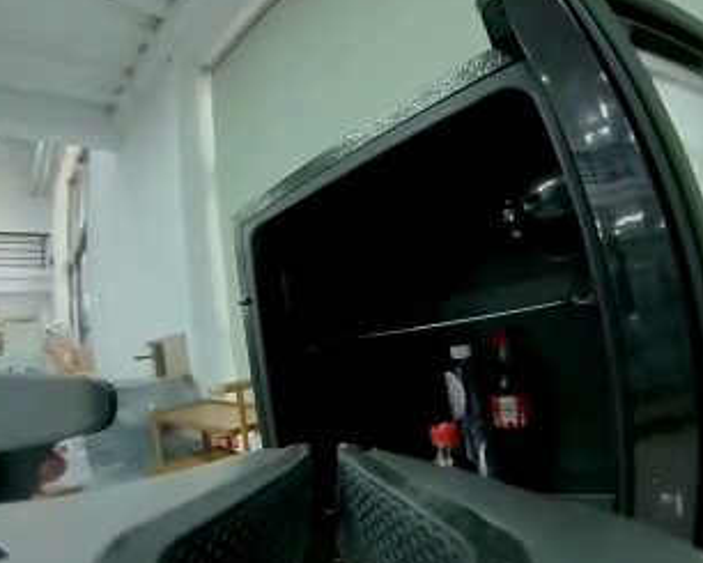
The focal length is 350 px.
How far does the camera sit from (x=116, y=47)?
70.58 inches

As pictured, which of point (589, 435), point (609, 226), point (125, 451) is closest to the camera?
point (609, 226)

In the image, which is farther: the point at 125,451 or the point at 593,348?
the point at 125,451

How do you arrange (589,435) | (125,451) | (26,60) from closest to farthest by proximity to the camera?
(589,435) < (125,451) < (26,60)

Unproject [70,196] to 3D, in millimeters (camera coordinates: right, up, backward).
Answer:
(-3676, 1108, -3633)

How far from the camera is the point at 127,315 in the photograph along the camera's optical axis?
7.137ft

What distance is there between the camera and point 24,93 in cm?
177.8

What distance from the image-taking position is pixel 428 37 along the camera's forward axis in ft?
3.362

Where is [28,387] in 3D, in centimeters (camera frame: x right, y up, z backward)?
(-12.8, -4.4, -10.2)

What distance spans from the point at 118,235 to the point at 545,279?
9.228ft

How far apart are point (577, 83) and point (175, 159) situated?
6.559 ft

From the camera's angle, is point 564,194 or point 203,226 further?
point 203,226

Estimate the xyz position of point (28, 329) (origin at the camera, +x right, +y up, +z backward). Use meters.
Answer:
(-2.662, -0.427, -2.178)

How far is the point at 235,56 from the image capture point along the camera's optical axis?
172.7cm

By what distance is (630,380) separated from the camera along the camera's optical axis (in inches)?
6.00

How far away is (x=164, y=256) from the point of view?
177.8cm

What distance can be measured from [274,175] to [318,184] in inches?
50.59

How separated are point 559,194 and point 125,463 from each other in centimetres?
161.4

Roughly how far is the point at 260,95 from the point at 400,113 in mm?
1614

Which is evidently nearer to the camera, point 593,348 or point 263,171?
point 593,348

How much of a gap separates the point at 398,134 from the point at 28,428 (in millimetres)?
285

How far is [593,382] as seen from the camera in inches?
16.51

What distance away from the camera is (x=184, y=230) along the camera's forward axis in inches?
64.04
